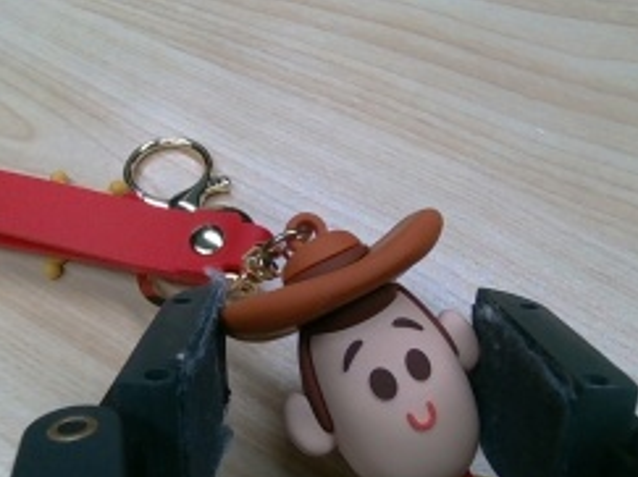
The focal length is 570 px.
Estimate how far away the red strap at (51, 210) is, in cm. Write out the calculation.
Physical span ≈ 1.7 cm
Endpoints: (43, 252), (57, 185)
Apparent span = √((57 − 43)² + (252 − 185)²) = 68 px
Distance = focal length × physical span / apparent span = 570 × 1.7 / 68 = 14.2 cm
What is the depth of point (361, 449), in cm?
8.7
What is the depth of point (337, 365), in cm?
9.0
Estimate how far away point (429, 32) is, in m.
0.17
